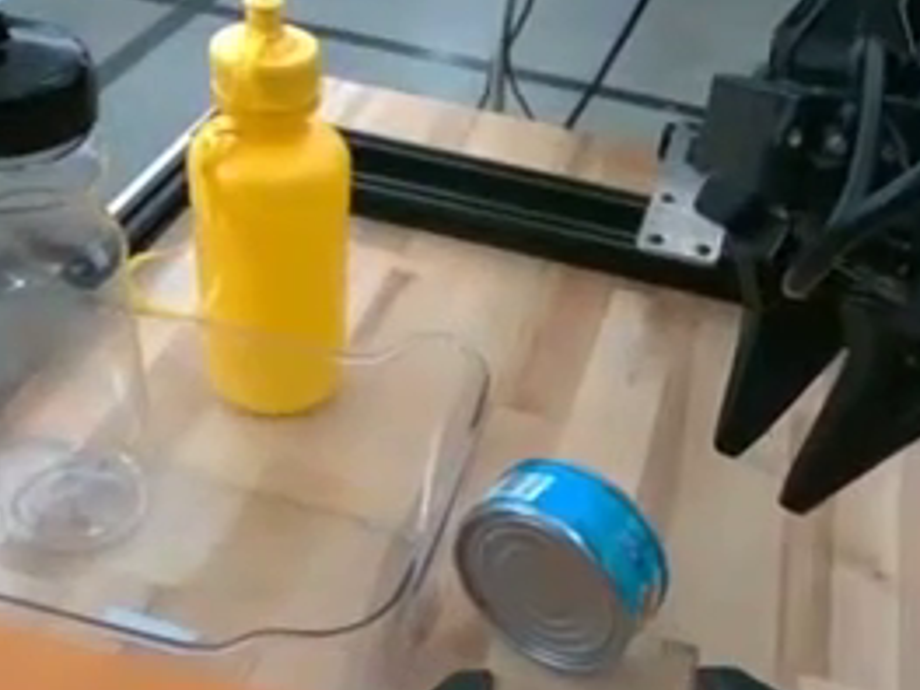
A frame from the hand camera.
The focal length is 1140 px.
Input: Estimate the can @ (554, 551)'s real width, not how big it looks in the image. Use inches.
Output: Around 3.1 in across.
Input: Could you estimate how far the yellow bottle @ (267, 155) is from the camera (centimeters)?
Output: Estimated at 49.0 cm.
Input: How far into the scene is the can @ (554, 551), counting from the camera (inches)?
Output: It's about 17.0 in away.
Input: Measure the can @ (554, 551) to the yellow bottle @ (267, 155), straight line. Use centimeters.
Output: Somewhere around 21.6 cm.
